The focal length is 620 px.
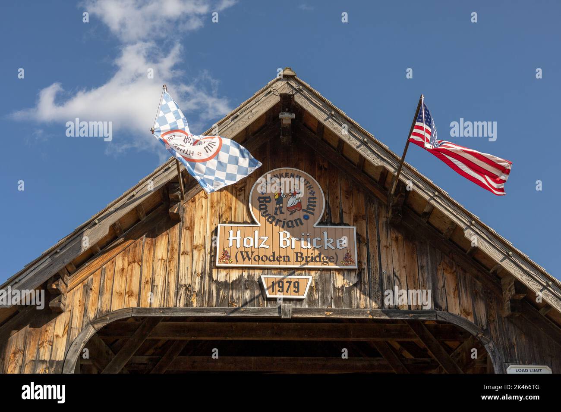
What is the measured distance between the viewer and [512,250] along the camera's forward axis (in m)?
9.98

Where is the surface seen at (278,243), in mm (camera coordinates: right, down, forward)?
(-33, 641, 10594)

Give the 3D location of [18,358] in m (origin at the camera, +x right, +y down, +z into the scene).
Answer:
(-4.07, 2.37, 9.70)

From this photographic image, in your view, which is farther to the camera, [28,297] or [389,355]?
[389,355]

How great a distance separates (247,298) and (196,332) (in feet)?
6.08

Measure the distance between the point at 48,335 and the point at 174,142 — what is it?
12.0 ft

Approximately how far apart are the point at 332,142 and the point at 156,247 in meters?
3.73

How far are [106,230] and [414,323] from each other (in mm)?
5630

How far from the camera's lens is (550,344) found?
10133 mm

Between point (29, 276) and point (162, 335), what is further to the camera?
point (162, 335)

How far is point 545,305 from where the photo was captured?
9.95 m

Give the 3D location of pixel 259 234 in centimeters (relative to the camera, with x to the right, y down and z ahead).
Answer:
(-36, 49, 1067)

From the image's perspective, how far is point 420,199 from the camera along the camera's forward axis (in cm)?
1067

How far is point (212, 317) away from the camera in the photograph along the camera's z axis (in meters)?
11.6

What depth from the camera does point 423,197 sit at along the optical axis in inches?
412

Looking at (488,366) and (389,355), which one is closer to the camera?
(488,366)

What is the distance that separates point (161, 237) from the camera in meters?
10.7

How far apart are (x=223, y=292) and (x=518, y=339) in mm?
4848

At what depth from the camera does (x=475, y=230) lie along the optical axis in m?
10.1

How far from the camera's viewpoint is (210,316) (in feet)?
34.1

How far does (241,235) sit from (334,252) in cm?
160
